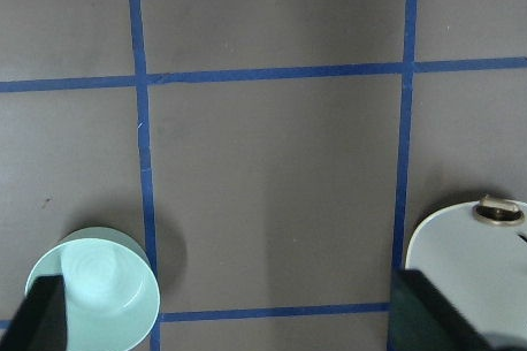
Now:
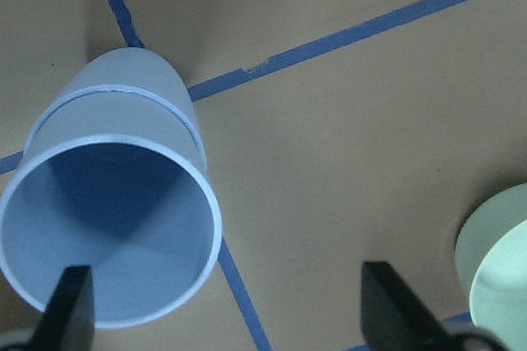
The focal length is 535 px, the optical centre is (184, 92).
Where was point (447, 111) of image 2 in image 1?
[58, 158]
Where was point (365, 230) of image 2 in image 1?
out of view
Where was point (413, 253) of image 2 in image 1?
[22, 257]
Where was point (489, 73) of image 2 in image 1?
[89, 141]
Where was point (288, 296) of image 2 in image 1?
out of view
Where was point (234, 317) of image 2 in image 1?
out of view
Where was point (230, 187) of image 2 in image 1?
out of view
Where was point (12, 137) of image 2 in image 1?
out of view
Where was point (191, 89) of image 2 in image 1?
out of view
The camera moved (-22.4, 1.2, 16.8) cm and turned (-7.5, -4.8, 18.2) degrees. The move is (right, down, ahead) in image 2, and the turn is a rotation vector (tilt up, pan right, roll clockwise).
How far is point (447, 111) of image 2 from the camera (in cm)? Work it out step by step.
Match in image 1: (58, 158)
Lens distortion: small
Without the rotation = (58, 158) rotated by (7.5, 4.8, -18.2) degrees = (120, 116)
Shift in x = 120 - 447 = -327 px
Pixels from centre = 120 - 184 = -64 px
Depth = (focal length * move right - pixels from centre * move ahead) / shift = (535 * (-22.4) - (-64) * 16.8) / (-327) = (-11984 - (-1075.2)) / (-327) = -10908.8 / (-327) = 33.4 cm
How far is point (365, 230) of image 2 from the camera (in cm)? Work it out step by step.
Match in image 1: out of view, so can't triangulate
Depth ≈ 36.4 cm
